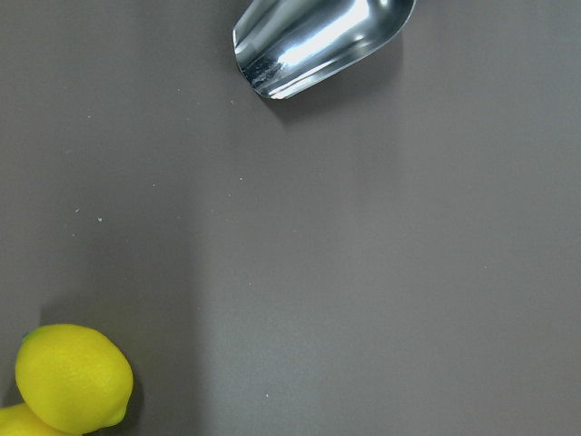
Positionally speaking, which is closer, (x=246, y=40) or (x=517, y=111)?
(x=246, y=40)

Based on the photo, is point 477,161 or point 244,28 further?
point 477,161

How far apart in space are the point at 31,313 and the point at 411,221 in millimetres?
318

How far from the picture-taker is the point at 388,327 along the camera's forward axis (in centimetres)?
34.8

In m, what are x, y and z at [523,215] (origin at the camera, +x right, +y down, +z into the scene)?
(0.193, -0.001, 0.349)

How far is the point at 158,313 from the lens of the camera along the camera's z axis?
0.342 m

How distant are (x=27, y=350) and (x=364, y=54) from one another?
32.4 centimetres

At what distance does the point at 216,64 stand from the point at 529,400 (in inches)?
15.04

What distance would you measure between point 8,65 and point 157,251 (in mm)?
189

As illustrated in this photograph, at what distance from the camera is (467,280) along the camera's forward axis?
349 millimetres

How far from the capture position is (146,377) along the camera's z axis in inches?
13.50

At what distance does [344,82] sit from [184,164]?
0.146 metres

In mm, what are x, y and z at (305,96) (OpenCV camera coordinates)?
(11, -97, 341)

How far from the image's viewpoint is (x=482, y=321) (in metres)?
0.351

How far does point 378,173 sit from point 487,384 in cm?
20.0

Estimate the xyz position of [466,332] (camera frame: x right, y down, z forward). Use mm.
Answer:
(146, 97, 350)

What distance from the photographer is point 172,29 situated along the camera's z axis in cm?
33.7

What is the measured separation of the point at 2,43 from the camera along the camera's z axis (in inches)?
13.08

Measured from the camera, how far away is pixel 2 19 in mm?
332

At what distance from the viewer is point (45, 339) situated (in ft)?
0.969
